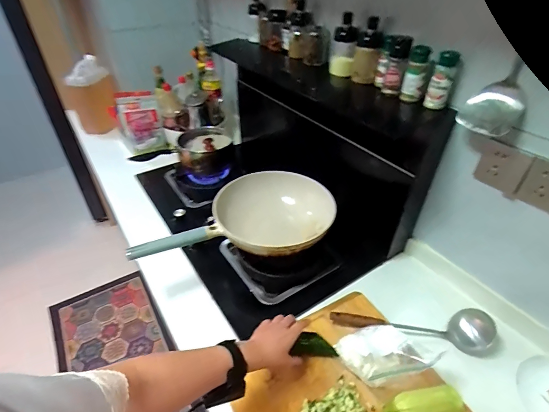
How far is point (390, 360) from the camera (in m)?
0.577
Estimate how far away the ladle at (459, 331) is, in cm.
67.8
